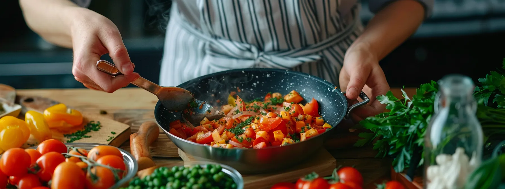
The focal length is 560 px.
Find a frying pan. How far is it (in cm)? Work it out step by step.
Location: (250, 92)
Endpoints: (157, 122), (368, 101)
Apparent size = √((368 − 157)² + (122 − 101)²) = 212 px
Actual size ≈ 34.5 cm
Depth = focal length × actual size / apparent size = 560 × 34.5 / 212 = 91.1 cm
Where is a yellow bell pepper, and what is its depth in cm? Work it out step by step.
Location: (62, 116)
Endpoints: (44, 114), (82, 118)
Apparent size = √((82 − 44)² + (118 − 114)²) = 38 px
Actual size ≈ 6.5 cm
Depth = focal length × actual size / apparent size = 560 × 6.5 / 38 = 95.8 cm
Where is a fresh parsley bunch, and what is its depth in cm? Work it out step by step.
Location: (401, 125)
Endpoints: (376, 156), (433, 80)
Apparent size = √((433 − 376)² + (156 − 80)²) = 95 px
Actual size ≈ 12.8 cm
Depth = focal length × actual size / apparent size = 560 × 12.8 / 95 = 75.5 cm
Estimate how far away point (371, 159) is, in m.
0.838
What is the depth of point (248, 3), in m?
1.008
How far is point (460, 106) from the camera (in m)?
0.627
